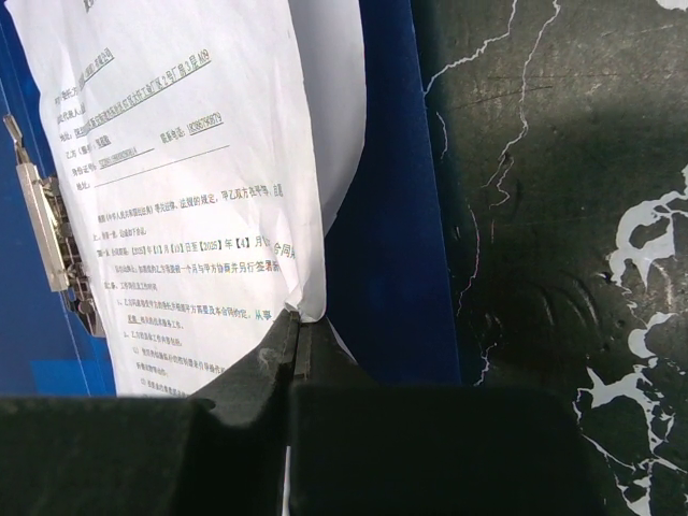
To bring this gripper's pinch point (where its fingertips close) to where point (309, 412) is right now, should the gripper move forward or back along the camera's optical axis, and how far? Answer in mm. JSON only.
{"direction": "back", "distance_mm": 113}

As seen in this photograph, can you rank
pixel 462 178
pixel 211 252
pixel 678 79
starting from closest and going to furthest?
pixel 678 79 → pixel 462 178 → pixel 211 252

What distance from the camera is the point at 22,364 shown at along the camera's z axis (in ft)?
1.091

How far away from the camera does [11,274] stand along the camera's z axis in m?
0.309

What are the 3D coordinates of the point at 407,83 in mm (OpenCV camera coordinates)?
(22, -61, 164)

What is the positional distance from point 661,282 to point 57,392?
1.173 feet

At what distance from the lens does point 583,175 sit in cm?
14.8

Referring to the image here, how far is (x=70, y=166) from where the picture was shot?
0.236 meters

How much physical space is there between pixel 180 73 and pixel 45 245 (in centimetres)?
16.7

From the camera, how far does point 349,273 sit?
0.192 m

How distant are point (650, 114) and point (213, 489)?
151 mm

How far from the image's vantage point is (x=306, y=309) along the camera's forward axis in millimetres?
136

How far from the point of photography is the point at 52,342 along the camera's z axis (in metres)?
0.306

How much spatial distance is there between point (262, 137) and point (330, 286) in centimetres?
7.1

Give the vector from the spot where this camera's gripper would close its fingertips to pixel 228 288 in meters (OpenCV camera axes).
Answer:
(-0.032, -0.007, 0.034)

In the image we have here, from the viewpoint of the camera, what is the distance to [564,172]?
15.0cm

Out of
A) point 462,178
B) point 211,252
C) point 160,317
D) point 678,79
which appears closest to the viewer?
point 678,79

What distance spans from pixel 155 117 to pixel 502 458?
0.618 ft

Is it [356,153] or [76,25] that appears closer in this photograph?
[356,153]

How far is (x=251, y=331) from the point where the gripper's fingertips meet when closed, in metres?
0.040

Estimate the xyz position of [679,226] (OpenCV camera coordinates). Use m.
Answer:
(0.099, -0.009, 0.140)

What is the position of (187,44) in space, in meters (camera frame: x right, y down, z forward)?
(-0.056, -0.076, 0.163)

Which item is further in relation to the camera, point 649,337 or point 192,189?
point 192,189

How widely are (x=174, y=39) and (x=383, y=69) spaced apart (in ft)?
0.250

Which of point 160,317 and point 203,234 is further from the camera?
point 160,317

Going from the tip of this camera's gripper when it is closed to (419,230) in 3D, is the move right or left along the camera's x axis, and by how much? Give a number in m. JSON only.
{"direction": "right", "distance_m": 0.042}

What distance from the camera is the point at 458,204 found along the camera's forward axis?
16.7 cm
